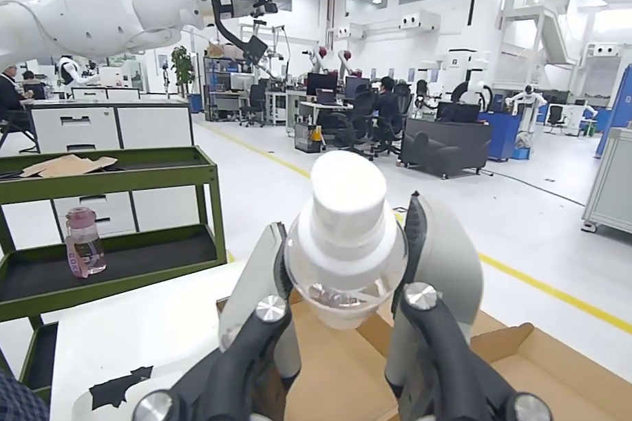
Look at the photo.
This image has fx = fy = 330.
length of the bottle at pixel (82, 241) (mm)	214
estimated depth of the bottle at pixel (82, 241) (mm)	1002
